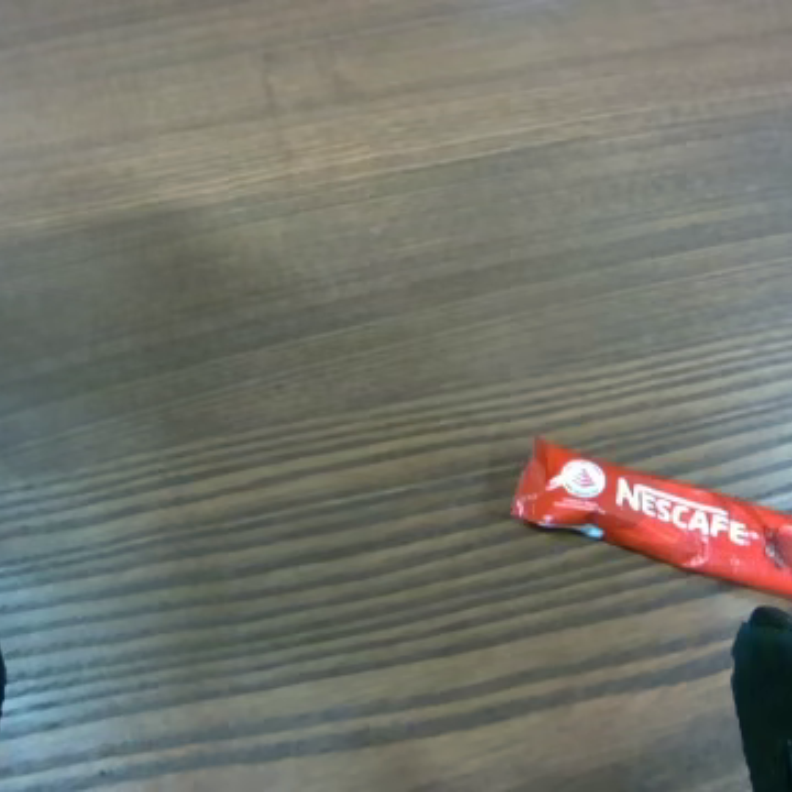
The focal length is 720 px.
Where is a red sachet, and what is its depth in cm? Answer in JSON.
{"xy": [669, 520], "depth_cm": 24.4}
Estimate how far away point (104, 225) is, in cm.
31.5
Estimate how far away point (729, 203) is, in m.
0.331
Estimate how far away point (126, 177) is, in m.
0.330
